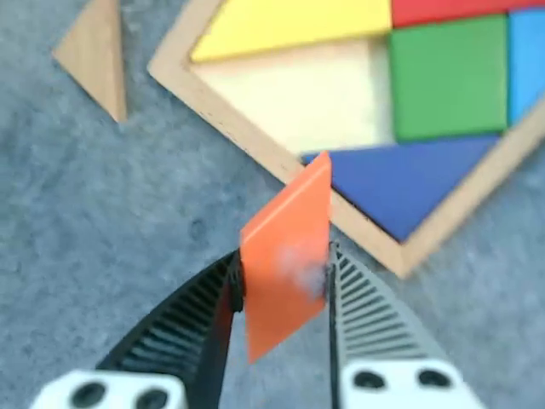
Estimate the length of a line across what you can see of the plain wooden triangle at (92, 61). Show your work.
Real span ≈ 2.5 cm
Endpoints: (59, 64), (122, 60)
Span in pixels = √((122 - 59)² + (64 - 60)²) = 63 px
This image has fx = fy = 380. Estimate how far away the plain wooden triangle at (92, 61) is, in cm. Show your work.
Depth = focal length · real span / span in pixels = 380 · 2.5 / 63 = 15.1 cm
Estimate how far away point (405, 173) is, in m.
0.139
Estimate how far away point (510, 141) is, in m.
0.130
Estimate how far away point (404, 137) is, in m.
0.134
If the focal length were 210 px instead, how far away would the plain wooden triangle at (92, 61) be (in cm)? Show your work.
Depth = focal length · real span / span in pixels = 210 · 2.5 / 63 = 8.3 cm
